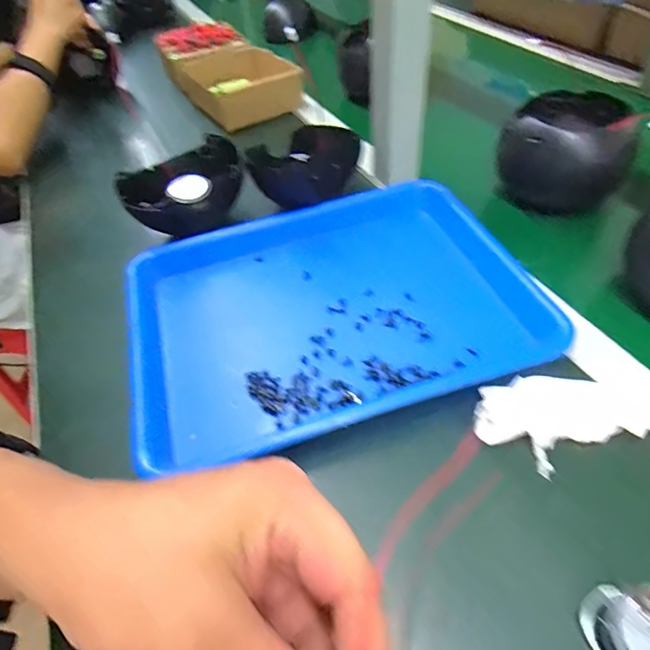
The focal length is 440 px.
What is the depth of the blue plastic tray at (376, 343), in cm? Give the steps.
Edges: (132, 442), (571, 322)
True span ≈ 40.2 cm
Apparent span = sqrt((571 - 132)^2 + (442 - 322)^2) = 455 px
Distance from the camera = focal length * true span / apparent span = 440 * 40.2 / 455 = 38.9 cm
